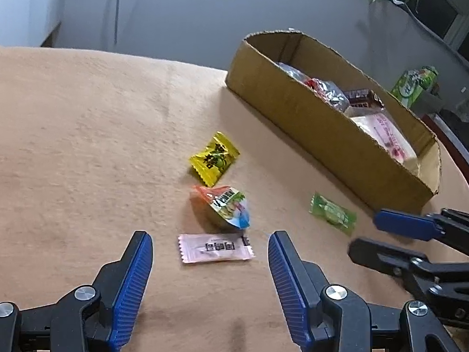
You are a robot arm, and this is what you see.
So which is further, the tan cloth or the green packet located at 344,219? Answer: It would be the green packet.
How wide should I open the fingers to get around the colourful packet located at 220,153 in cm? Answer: About 2.4 cm.
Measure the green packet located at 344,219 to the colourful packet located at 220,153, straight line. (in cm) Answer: About 12.6 cm, straight-line.
